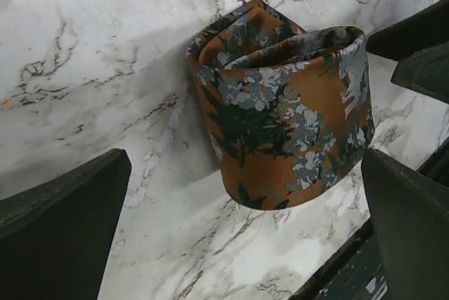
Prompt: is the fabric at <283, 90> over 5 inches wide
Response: no

